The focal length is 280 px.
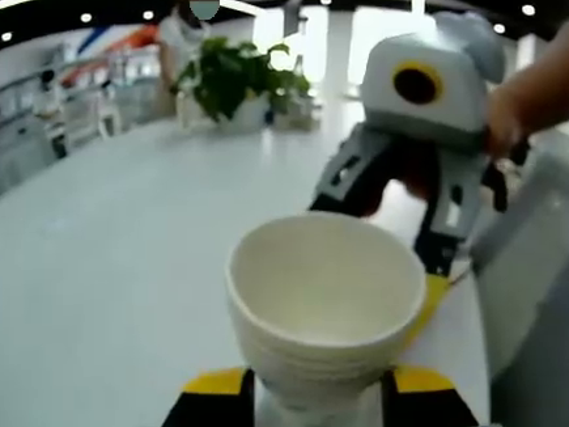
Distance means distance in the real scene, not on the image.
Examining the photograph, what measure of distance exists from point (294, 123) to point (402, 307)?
0.77 m

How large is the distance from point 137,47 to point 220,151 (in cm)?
528.6

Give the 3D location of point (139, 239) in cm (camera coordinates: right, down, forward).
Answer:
(-18.1, 2.6, 31.2)

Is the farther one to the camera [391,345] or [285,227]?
[285,227]

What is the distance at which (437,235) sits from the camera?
5.26 inches

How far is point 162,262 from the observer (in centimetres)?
27.1

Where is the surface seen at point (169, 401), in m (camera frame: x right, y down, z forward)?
(-0.081, 0.120, 0.142)

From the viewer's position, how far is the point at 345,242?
12.4 centimetres

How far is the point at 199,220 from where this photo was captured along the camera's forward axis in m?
0.35

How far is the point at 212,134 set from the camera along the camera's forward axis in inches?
31.77

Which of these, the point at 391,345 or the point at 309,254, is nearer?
the point at 391,345

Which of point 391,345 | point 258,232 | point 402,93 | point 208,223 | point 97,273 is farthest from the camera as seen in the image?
point 208,223

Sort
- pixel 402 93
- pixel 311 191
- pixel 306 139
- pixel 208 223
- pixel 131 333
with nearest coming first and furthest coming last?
1. pixel 402 93
2. pixel 131 333
3. pixel 208 223
4. pixel 311 191
5. pixel 306 139

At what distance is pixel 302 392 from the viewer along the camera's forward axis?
3.32 inches

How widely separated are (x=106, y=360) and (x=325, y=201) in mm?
205

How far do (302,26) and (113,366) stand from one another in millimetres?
2165

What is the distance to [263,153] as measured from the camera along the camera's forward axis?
598 mm

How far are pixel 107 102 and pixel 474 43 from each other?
3.15 meters

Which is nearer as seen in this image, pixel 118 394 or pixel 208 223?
pixel 118 394

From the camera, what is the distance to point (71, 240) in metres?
0.31

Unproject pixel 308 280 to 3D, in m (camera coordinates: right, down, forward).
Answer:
(0.011, 0.032, 0.128)

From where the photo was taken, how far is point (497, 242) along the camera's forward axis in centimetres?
26.4

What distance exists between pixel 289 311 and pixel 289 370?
4.9 cm
